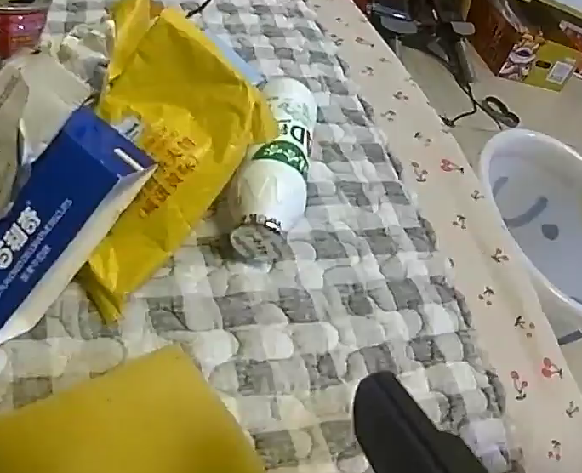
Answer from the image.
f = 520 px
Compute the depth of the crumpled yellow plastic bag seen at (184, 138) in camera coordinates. Approximately 206 millimeters.
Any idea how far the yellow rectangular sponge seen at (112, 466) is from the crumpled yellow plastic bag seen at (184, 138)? Close to 128 millimeters.
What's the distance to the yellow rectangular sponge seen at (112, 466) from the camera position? The yellow rectangular sponge seen at (112, 466) sits about 143 millimeters away.
